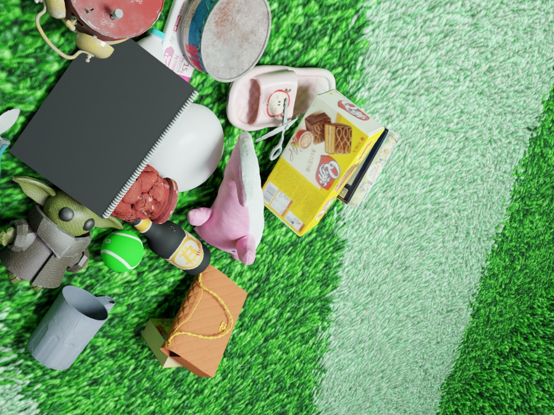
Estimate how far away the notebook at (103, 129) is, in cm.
67.8
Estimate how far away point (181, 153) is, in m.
0.794
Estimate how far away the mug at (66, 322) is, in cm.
85.1
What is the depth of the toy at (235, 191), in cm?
87.2
